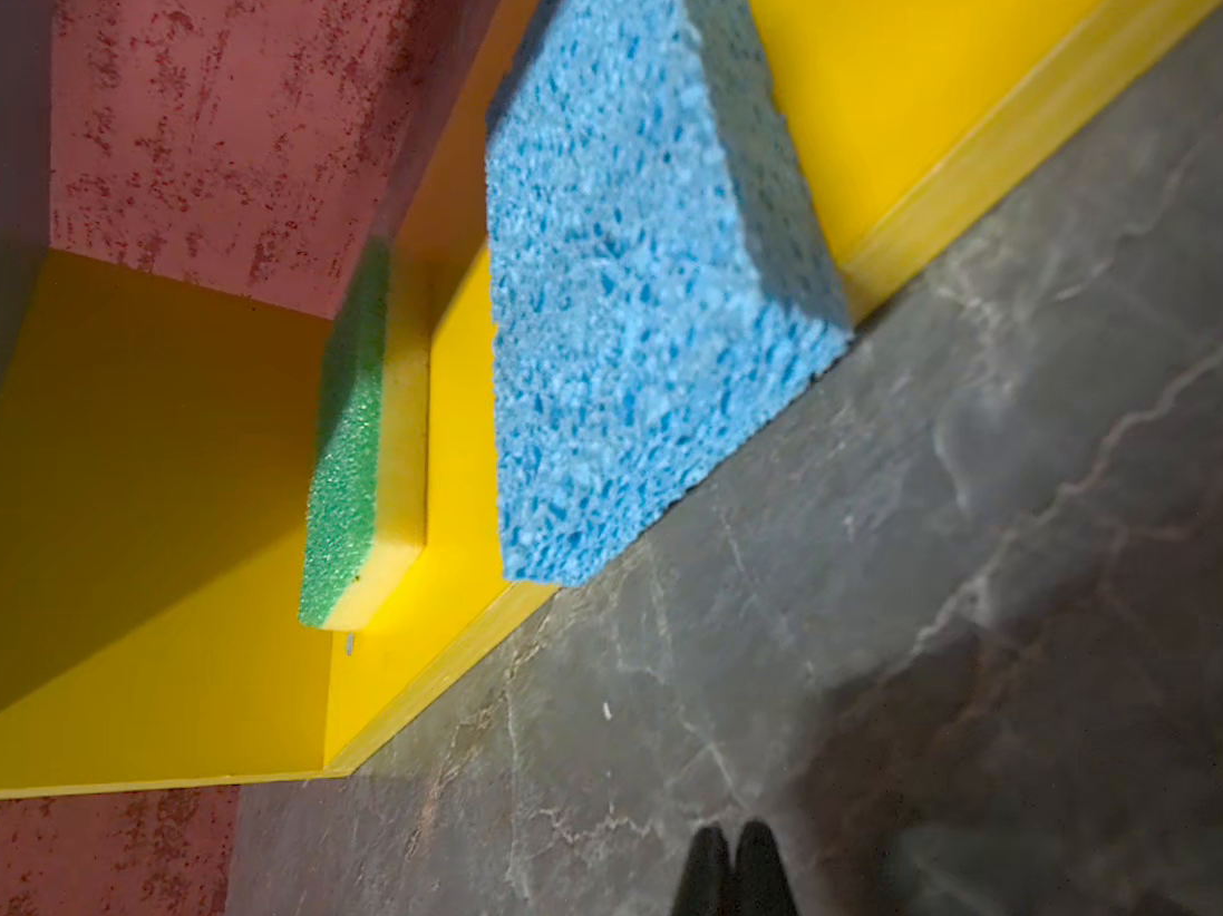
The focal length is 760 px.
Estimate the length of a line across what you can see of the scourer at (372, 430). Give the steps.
Actual span: about 12.2 cm
Opposite edges: (357, 627), (387, 253)
Apparent span = sqrt((387 - 357)^2 + (627 - 253)^2) = 375 px
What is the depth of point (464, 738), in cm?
20.9
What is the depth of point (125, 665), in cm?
26.2
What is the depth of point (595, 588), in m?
0.164
